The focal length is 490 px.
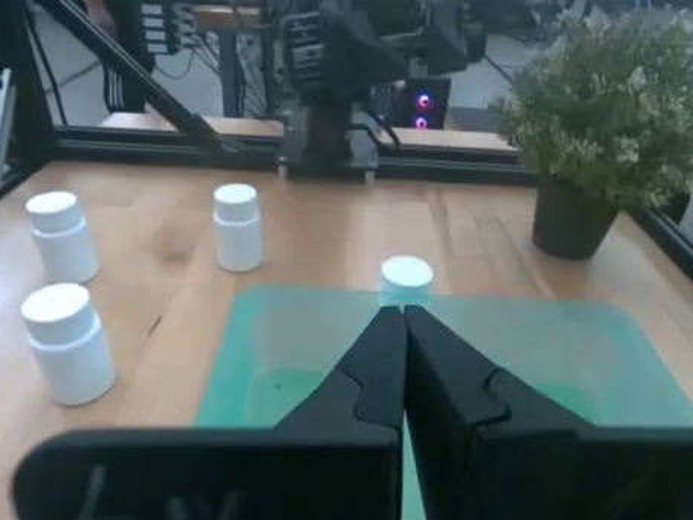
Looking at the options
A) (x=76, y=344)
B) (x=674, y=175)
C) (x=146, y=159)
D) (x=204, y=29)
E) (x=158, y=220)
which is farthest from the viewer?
(x=204, y=29)

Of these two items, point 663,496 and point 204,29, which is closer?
point 663,496

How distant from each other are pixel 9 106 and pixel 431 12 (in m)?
0.480

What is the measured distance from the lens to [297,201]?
21.99 inches

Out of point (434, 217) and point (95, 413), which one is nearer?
point (95, 413)

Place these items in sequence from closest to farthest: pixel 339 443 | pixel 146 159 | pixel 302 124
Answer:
pixel 339 443 < pixel 146 159 < pixel 302 124

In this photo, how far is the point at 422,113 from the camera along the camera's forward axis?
8.480 feet

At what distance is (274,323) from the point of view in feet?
1.079

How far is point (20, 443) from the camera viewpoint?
0.288m

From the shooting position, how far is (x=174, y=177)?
59.2 cm

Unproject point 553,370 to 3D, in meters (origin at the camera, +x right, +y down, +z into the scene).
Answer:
(0.146, 0.077, 0.342)

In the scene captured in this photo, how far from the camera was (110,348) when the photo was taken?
1.166 feet

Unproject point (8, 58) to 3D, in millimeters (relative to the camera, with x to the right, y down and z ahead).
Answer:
(-376, -225, 550)

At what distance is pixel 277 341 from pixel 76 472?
1.003 feet

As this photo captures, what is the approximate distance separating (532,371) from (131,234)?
382mm

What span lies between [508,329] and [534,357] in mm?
32

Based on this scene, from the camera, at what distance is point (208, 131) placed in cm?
60.0

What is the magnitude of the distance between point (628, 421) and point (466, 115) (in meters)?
3.194

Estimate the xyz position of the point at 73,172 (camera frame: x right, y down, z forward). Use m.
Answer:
(-0.326, -0.104, 0.590)

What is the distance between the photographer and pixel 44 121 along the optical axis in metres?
0.593

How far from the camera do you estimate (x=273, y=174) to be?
0.616m

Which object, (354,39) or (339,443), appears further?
(354,39)

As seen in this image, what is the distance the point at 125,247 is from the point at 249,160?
0.675 feet
